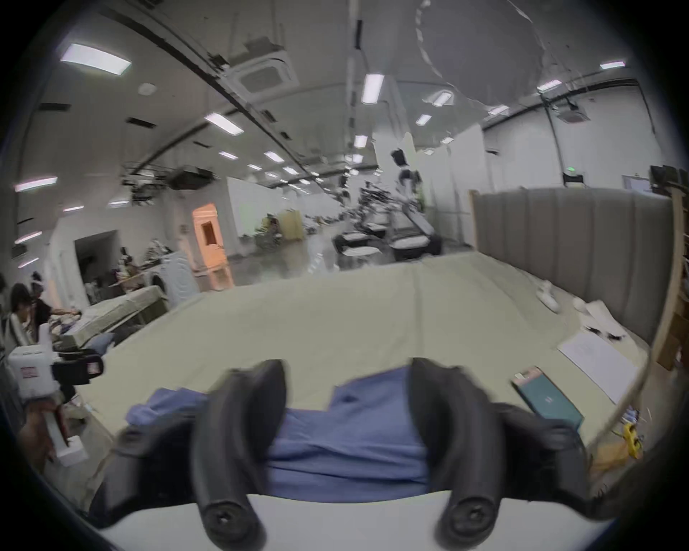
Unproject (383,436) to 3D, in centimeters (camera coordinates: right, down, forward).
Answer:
(5.8, 23.7, 23.7)

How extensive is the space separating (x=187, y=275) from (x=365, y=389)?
3.196 metres

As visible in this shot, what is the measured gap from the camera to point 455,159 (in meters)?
2.658

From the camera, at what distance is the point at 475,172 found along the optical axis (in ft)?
7.364

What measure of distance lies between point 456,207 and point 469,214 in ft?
1.481

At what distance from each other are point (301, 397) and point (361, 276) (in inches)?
30.64

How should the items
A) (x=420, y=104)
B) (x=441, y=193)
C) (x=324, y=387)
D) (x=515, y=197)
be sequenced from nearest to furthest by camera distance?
(x=324, y=387), (x=515, y=197), (x=441, y=193), (x=420, y=104)

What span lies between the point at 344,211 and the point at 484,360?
3.987 metres

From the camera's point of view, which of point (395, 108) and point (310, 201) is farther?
point (310, 201)

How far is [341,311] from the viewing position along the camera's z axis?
0.715m

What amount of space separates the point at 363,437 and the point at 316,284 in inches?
33.92

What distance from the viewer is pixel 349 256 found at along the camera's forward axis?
1.740 m

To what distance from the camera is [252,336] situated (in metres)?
0.624

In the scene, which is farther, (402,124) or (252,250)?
(252,250)

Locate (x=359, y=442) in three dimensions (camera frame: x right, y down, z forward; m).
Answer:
(0.021, 0.243, 0.234)

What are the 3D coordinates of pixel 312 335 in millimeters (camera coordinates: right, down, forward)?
(-93, 177, 581)

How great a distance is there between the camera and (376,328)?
1.856 feet

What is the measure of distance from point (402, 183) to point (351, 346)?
2.441m

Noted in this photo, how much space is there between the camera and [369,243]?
418.6 centimetres

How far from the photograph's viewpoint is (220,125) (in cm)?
306.1

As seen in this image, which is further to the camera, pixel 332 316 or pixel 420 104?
pixel 420 104

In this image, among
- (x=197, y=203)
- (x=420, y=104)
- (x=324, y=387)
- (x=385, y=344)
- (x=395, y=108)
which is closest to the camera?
(x=324, y=387)

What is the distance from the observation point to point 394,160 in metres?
2.433
